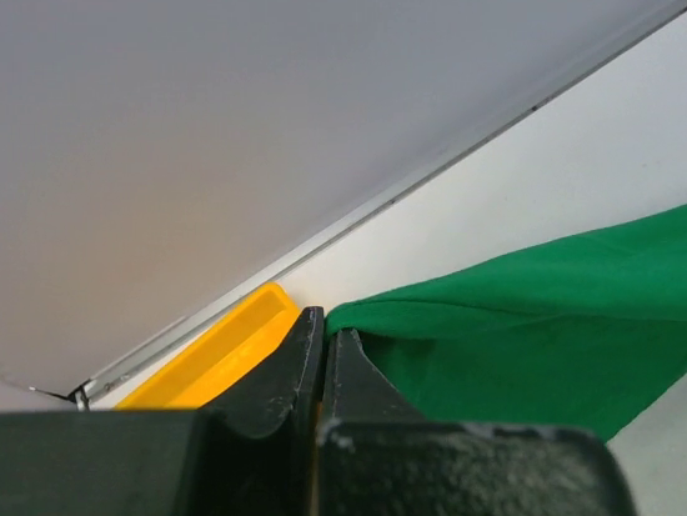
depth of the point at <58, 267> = 554 mm
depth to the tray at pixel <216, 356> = 666 mm
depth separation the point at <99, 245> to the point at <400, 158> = 157 mm
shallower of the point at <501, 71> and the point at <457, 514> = the point at <457, 514>
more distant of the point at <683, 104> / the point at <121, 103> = the point at <683, 104>
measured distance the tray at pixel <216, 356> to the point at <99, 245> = 211 mm
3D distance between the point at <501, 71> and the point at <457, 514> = 751 mm
